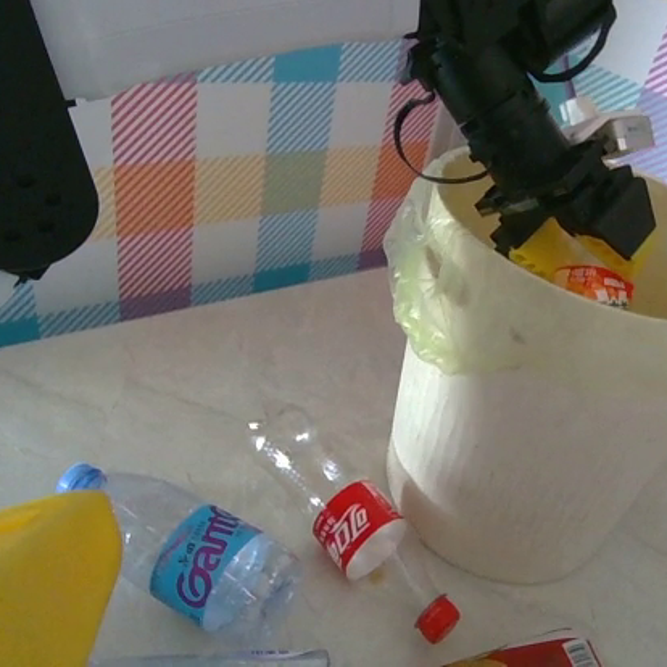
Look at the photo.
Input: For lining up with the orange label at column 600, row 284, which lateral direction is correct for the gripper?
Output: right
Input: Would you say the gripper sits to the left of the blue-capped bottle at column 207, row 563? True or false?
Output: false
Input: Would the fingertips stop short of the blue-capped bottle with the gripper advancing 310 mm? True or false?
Output: false
Input: in the picture, is the blue-capped bottle down or up relative to the orange label?
Output: down
